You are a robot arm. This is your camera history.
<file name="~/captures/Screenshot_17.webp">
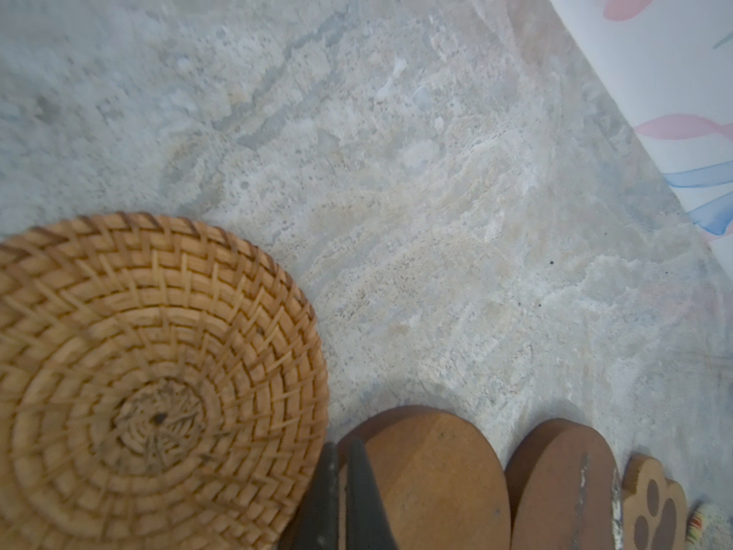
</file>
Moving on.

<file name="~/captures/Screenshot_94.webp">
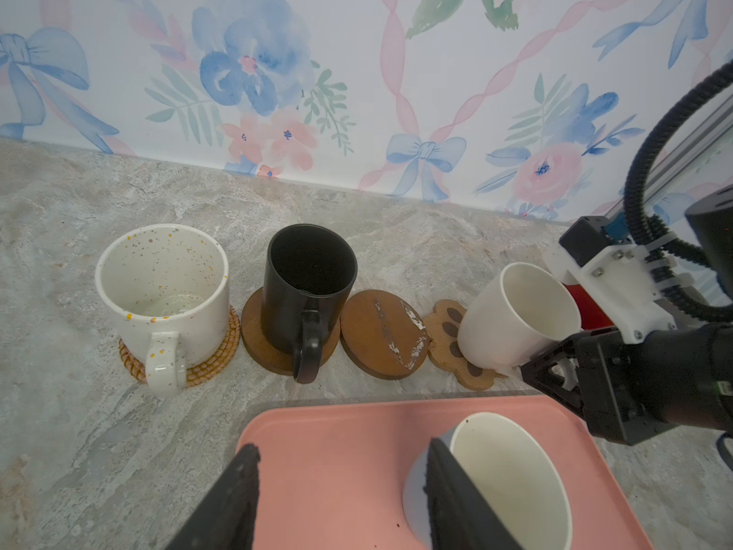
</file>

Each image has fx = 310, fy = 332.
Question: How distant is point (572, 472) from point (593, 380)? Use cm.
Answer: 18.1 centimeters.

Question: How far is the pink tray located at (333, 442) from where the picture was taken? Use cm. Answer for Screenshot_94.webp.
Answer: 27.7 centimeters.

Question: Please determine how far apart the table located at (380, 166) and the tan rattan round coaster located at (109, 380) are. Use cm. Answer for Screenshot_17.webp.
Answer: 10.9 centimeters.

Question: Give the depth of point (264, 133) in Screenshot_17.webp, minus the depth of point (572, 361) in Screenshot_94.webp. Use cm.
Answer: -18.2 centimeters.

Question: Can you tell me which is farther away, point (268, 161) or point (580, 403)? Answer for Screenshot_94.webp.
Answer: Point (268, 161).

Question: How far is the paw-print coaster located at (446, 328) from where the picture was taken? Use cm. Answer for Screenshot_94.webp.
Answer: 40.3 centimeters.

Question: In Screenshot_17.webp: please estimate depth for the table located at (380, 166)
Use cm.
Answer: 12.5 centimeters.

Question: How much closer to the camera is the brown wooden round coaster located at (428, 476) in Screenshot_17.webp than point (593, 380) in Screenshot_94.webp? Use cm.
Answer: 10.8 centimeters.

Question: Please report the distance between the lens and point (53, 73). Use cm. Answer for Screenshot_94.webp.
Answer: 35.7 centimeters.

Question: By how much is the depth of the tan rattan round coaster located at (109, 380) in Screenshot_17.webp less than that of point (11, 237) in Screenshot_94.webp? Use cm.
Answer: 22.2 centimeters.

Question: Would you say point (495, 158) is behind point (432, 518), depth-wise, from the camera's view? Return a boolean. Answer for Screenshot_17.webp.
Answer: True

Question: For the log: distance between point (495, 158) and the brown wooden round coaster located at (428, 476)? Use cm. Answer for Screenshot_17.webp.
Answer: 14.0 centimeters.

